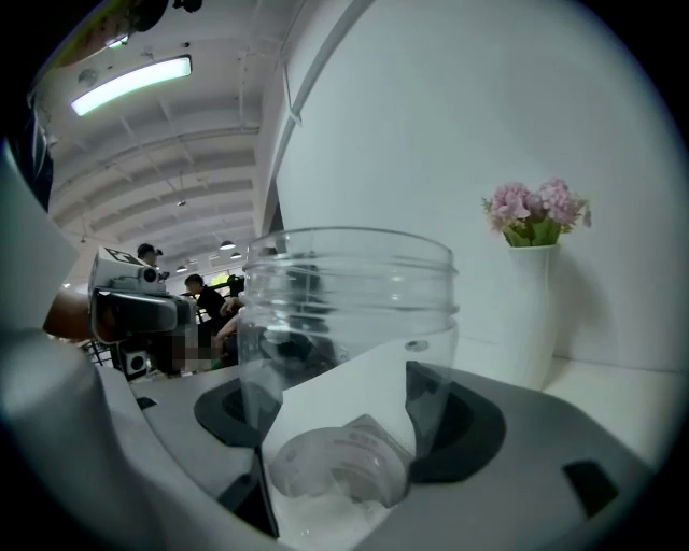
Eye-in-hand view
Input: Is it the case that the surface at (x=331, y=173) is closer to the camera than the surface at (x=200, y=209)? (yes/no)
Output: yes
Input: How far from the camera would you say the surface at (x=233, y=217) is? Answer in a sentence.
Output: It's roughly 15.8 ft from the lens.
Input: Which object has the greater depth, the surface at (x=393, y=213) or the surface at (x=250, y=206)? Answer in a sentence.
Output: That's the surface at (x=250, y=206).
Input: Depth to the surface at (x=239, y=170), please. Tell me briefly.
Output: Maybe 9.9 ft.
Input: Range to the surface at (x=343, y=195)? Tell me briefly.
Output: 2.2 ft, roughly.
